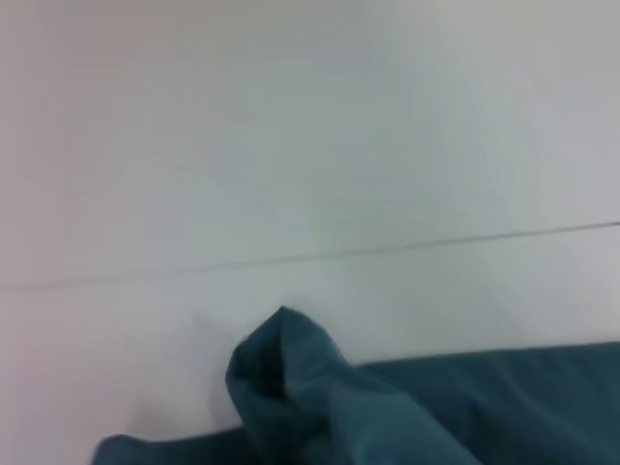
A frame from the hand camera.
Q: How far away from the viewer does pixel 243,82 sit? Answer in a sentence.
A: Looking through the camera, pixel 243,82 is about 47.5 cm away.
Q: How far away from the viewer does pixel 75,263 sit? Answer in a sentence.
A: Looking through the camera, pixel 75,263 is about 33.8 cm away.
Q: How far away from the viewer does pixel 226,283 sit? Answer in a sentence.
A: Looking through the camera, pixel 226,283 is about 35.0 cm away.
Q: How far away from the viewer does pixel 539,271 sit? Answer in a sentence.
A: Looking through the camera, pixel 539,271 is about 41.2 cm away.
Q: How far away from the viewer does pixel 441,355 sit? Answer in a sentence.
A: Looking through the camera, pixel 441,355 is about 35.1 cm away.
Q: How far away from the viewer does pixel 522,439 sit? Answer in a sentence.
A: Looking through the camera, pixel 522,439 is about 32.3 cm away.
